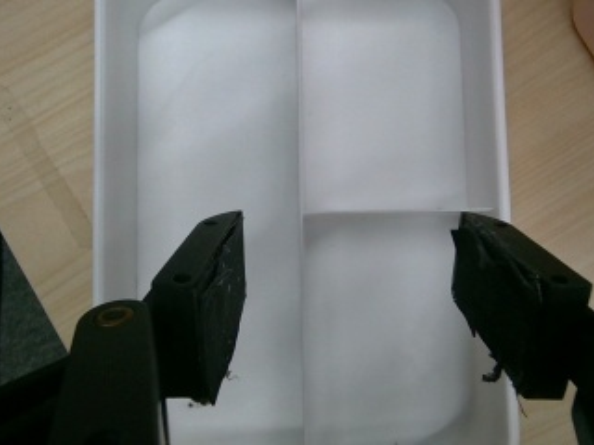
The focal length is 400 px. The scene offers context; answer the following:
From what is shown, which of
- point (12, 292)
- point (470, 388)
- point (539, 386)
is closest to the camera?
point (539, 386)

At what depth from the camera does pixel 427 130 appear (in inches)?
7.08

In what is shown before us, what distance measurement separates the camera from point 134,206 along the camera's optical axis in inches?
7.21

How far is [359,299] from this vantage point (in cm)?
17.8

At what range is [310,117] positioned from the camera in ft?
0.60

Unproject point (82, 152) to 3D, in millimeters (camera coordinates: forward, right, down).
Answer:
(187, -97, -32)

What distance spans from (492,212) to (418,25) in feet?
0.30

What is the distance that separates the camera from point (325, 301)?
17.9 centimetres

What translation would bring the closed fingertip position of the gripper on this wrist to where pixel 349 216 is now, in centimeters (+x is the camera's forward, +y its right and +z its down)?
(6.7, 0.8, -1.0)

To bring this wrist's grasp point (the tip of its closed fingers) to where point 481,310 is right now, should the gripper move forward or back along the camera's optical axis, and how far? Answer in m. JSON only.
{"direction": "back", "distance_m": 0.024}

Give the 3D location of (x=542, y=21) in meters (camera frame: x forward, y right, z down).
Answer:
(0.179, 0.114, -0.093)

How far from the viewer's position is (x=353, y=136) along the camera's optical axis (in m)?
0.18

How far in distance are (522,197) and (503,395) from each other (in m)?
0.09

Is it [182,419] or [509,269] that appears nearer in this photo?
[509,269]

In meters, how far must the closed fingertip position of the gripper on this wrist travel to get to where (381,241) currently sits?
0.07

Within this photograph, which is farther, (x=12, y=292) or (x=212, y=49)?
(x=12, y=292)

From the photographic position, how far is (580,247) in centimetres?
17.4

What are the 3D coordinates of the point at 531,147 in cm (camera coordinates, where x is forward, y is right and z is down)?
(17.7, 10.7, -3.4)

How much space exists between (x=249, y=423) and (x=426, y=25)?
197 mm

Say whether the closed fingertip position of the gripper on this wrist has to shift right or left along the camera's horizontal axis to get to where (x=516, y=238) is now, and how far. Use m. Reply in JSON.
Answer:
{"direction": "right", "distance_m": 0.033}

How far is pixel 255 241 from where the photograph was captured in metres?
0.18

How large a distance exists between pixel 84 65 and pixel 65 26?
0.02 m

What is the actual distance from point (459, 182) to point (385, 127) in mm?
42

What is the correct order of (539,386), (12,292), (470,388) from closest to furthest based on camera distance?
(539,386)
(470,388)
(12,292)

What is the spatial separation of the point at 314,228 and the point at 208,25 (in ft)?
0.35

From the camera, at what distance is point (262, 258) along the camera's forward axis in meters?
0.18
